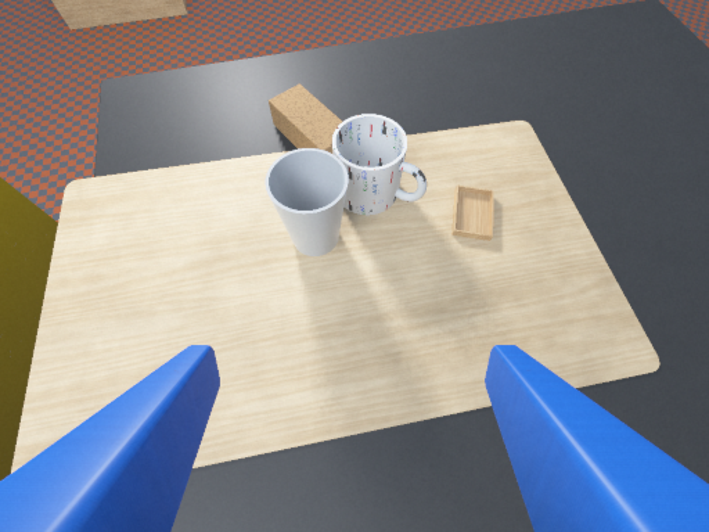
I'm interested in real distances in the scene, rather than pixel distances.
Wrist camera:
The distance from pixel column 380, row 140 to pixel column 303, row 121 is 9.9 centimetres.
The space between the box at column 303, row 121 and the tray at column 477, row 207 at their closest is 13.7 centimetres.
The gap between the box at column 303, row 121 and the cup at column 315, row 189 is 6.0 centimetres.
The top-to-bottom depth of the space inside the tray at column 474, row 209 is 0.8 centimetres.
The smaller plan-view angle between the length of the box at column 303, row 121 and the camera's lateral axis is 50 deg.
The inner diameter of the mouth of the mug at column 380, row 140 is 7.2 centimetres.
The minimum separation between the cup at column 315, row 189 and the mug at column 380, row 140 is 1.6 centimetres.
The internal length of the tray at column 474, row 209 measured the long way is 6.2 centimetres.
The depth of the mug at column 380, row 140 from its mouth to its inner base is 7.7 centimetres.
